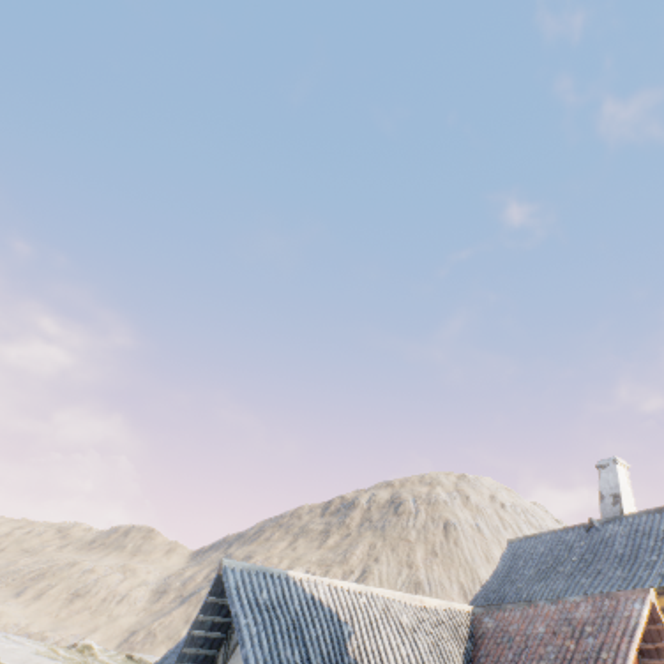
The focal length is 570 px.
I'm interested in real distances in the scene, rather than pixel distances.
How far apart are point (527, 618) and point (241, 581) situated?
288 inches

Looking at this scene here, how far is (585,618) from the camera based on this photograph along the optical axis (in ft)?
38.2

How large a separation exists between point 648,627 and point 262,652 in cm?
866

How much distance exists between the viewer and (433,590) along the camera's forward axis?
73.0m

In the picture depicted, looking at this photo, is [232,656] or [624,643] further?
[232,656]

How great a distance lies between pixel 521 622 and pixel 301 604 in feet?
19.3

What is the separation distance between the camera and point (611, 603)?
37.8 ft

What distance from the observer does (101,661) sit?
31228mm

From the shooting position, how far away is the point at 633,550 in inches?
620

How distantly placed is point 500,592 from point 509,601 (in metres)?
0.88

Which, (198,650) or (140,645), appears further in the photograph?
(140,645)

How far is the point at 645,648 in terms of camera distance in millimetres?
11289

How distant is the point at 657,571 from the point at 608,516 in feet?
13.6

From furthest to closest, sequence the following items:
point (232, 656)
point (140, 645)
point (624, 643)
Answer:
point (140, 645)
point (232, 656)
point (624, 643)

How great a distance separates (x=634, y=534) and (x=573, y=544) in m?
2.41

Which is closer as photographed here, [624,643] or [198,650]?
[624,643]

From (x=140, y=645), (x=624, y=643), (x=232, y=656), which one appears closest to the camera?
(x=624, y=643)

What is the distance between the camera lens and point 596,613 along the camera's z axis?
11.6 metres

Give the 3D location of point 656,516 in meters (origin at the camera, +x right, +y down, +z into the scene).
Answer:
(10.72, 6.12, 16.53)

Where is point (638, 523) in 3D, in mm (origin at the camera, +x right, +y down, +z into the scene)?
(10258, 6436, 16797)

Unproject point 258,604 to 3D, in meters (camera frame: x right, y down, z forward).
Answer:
(-1.48, 5.69, 11.27)

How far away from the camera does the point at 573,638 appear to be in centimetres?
1126

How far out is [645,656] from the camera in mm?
11308
